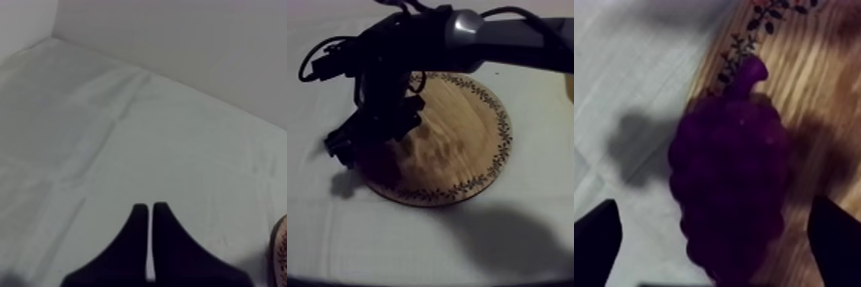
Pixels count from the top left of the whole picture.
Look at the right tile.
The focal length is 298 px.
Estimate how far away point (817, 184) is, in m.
0.181
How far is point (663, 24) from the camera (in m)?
0.179
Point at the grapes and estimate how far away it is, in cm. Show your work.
Pixel: (728, 164)
Edge pixels: (671, 173), (787, 169)
Size in pixels = √((787 - 671)² + (173 - 169)²) = 116 px
True size ≈ 5.6 cm
Depth = focal length · true size / size in pixels = 298 · 5.6 / 116 = 14.4 cm
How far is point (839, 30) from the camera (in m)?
0.160
